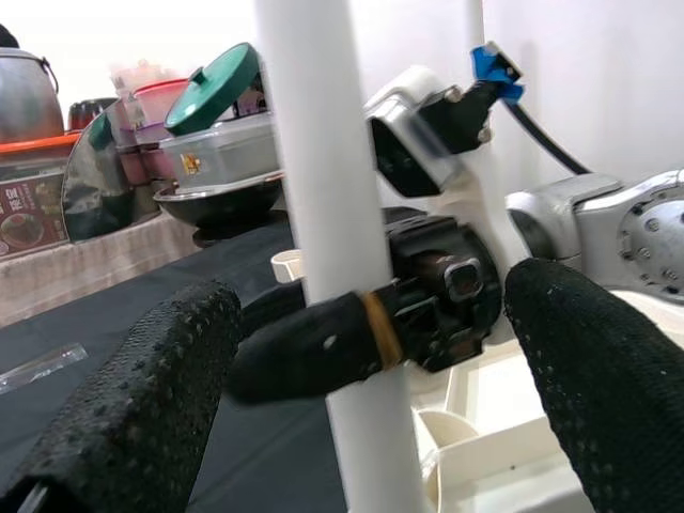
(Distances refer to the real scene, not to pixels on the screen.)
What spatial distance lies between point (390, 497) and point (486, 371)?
224mm

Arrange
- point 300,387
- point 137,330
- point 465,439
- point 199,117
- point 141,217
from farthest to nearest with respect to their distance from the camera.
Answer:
1. point 141,217
2. point 199,117
3. point 465,439
4. point 300,387
5. point 137,330

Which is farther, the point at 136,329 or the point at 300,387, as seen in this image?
the point at 300,387

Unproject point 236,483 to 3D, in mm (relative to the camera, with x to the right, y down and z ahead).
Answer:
(-77, 164, 310)

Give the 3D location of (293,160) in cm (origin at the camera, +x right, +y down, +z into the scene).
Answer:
(-1.8, -3.3, 15.3)

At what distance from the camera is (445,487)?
0.28 meters

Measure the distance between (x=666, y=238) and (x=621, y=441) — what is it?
15.8 centimetres

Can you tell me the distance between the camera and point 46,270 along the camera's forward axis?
3.449 feet

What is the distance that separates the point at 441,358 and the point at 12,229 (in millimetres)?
1196

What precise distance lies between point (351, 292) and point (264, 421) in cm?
25.6

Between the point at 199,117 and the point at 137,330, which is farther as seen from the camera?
the point at 199,117

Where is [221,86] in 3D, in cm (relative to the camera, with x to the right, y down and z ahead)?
(-27.5, -38.2, 97.2)

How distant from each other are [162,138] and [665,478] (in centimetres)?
135.5

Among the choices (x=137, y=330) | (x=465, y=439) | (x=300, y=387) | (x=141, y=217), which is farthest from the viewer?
(x=141, y=217)

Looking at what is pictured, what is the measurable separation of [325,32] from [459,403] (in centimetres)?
29.7

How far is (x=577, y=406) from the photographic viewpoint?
7.3 cm

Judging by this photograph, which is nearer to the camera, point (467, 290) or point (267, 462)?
point (467, 290)

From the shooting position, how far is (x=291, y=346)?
0.469 ft

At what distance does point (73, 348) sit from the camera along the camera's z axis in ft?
1.78

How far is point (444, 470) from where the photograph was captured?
27.6 centimetres

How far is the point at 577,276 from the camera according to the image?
8.7 cm

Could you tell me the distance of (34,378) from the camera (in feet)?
1.60

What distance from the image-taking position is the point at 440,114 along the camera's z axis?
163mm
